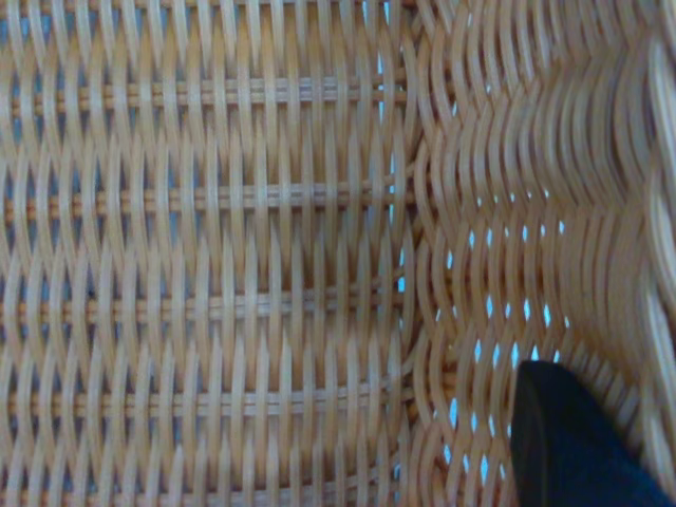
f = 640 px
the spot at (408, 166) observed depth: 16.6 cm
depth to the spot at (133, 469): 16.9 cm
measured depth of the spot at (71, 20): 16.8 cm
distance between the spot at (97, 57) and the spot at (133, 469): 10.7 cm
